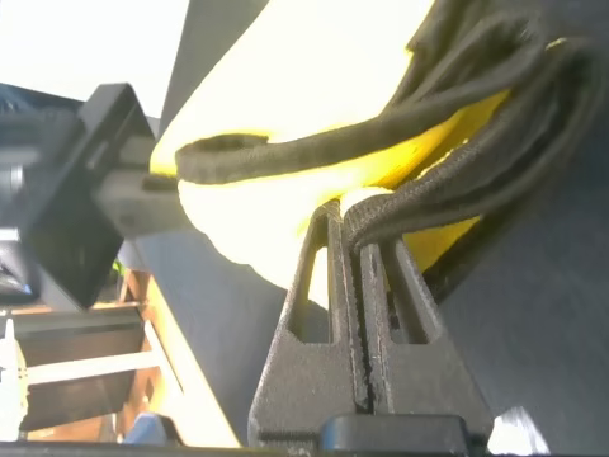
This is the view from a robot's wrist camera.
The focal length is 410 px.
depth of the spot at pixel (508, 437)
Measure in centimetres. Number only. 20.0
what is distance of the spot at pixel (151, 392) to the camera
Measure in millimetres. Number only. 2300
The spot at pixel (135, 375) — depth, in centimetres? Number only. 231.6
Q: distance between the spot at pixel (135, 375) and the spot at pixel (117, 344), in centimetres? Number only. 19.8
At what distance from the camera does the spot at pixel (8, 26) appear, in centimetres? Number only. 46.0
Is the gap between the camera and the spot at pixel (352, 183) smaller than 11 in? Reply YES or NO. YES
